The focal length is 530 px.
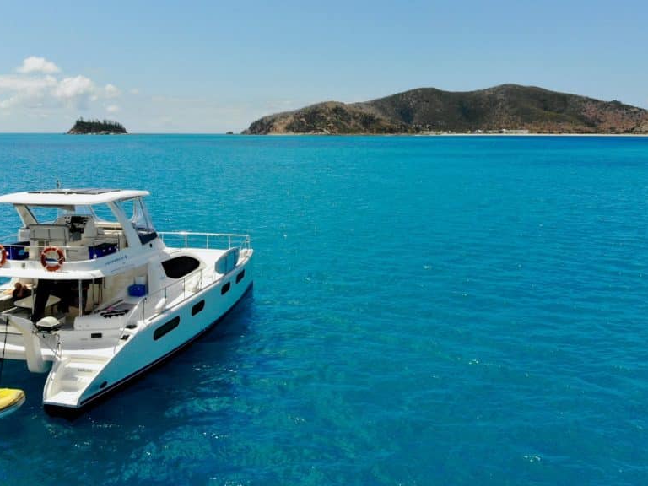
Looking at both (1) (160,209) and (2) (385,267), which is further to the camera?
(1) (160,209)

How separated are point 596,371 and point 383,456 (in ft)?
25.9

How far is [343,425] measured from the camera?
1313 centimetres

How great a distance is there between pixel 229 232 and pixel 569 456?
1028 inches

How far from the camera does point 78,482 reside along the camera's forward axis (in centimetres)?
1082

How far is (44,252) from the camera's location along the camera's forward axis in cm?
1461

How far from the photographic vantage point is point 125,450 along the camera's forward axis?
1188cm

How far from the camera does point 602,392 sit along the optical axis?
48.2ft

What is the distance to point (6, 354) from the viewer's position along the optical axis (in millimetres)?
13388

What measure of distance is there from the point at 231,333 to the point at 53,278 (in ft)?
21.3

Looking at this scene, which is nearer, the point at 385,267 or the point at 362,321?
the point at 362,321

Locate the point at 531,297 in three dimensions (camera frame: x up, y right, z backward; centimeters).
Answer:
(-227, 866, -2214)

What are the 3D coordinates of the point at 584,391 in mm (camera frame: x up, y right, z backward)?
(-4112, 7176, -14683)

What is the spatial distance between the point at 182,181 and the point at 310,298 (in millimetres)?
46964

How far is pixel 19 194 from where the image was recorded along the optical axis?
635 inches

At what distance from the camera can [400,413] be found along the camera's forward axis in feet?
44.8

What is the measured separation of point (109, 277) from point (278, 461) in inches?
345

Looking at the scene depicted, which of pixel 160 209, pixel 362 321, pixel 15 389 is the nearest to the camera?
pixel 15 389

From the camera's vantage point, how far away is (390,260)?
92.5 ft

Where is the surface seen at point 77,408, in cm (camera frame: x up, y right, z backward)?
(-394, -587, -1239)

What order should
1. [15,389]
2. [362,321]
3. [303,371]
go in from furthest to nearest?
[362,321] → [303,371] → [15,389]

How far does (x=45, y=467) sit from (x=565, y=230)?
33.6 metres
